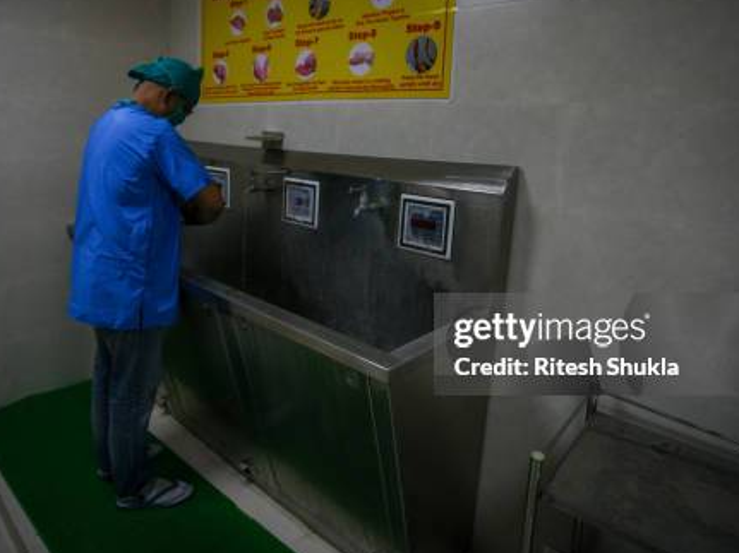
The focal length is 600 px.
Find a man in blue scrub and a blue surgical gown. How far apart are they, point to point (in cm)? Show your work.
Man in blue scrub: pixel (138, 264), depth: about 211.8 cm
Blue surgical gown: pixel (131, 220), depth: about 209.6 cm
Offset in the image plane: about 15.9 cm
Depth offset = 211.8 - 209.6 = 2.2 cm
Straight-line distance = sqrt(offset in the image plane^2 + depth offset^2) = sqrt(15.9^2 + 2.2^2) = 16.1 cm
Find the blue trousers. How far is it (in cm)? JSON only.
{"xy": [126, 403], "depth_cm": 227.9}
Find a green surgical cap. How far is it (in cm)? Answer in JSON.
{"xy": [172, 77], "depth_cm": 217.4}
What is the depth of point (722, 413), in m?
1.723
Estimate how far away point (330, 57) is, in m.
2.473
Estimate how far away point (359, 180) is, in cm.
234.6
